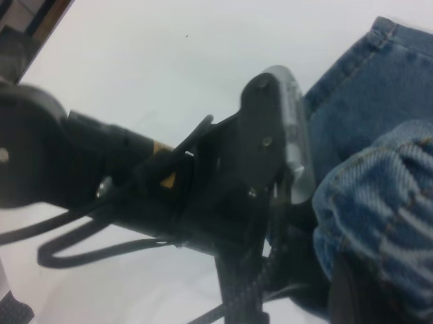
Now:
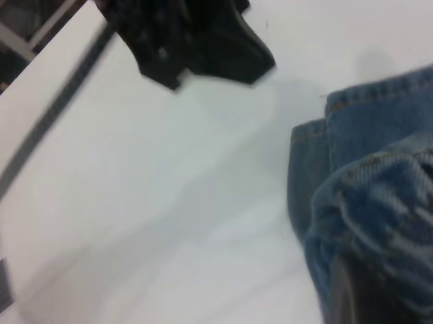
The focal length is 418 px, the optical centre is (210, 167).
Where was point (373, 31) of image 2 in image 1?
[260, 26]
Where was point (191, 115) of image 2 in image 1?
[133, 119]
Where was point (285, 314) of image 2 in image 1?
[206, 263]
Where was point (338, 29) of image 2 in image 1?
[235, 29]
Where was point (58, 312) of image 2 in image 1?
[43, 301]
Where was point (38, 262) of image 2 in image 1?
[26, 264]
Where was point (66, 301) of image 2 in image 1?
[49, 291]
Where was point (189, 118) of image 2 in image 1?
[132, 122]
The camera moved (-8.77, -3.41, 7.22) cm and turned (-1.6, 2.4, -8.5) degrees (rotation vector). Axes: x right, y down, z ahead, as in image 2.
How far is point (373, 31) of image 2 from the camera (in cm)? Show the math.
In image 1: (260, 26)
Lens distortion: small
Without the rotation = (260, 26) rotated by (1.6, -2.4, 8.5) degrees = (264, 21)
Parallax in x = 264 - 373 = -109 px
Pixels from centre = 264 - 210 = 54 px
Depth = (focal length * move right - pixels from centre * move ahead) / parallax = (418 * (-8.77) - 54 * 7.22) / (-109) = (-3665.86 - 389.88) / (-109) = -4055.74 / (-109) = 37.2 cm
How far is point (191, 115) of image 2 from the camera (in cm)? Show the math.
In image 1: (133, 119)
Lens distortion: small
Without the rotation = (133, 119) rotated by (1.6, -2.4, 8.5) degrees = (123, 94)
Parallax in x = 123 - 191 = -68 px
Pixels from centre = 123 - 210 = -87 px
Depth = (focal length * move right - pixels from centre * move ahead) / parallax = (418 * (-8.77) - (-87) * 7.22) / (-68) = (-3665.86 - (-628.14)) / (-68) = -3037.72 / (-68) = 44.7 cm
